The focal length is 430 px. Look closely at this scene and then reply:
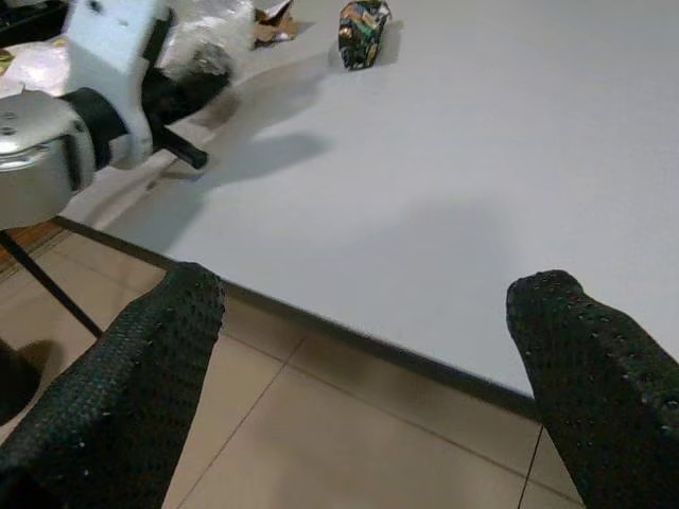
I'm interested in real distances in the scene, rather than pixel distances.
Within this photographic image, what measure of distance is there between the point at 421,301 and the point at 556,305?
103 mm

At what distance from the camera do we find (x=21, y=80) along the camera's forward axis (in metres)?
0.416

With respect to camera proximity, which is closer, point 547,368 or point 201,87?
point 547,368

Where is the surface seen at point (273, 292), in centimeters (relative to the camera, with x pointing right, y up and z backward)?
(-3.2, -2.1, -20.8)

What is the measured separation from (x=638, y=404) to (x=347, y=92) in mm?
316

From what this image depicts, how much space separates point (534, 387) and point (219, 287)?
72 mm

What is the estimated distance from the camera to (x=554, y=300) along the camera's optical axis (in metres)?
0.083

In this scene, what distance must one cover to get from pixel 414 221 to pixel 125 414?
175 mm

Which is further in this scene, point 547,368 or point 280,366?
point 280,366

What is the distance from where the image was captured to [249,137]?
325 mm

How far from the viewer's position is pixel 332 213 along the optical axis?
0.239 metres

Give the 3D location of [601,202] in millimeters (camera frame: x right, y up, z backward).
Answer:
(120, 22, -197)

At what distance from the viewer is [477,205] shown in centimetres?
21.5

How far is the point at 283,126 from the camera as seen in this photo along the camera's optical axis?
1.065 feet

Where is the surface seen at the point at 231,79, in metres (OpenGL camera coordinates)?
(-0.087, 0.138, -0.351)

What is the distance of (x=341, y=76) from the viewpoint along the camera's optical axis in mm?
364

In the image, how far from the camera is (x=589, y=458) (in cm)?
7.1

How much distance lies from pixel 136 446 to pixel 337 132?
262 mm

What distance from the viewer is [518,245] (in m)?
0.191

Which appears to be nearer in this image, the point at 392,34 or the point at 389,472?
the point at 392,34

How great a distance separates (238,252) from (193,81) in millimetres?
165

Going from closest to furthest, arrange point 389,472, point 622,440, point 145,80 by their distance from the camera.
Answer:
point 622,440 < point 145,80 < point 389,472

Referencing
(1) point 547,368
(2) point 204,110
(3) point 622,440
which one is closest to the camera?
(3) point 622,440
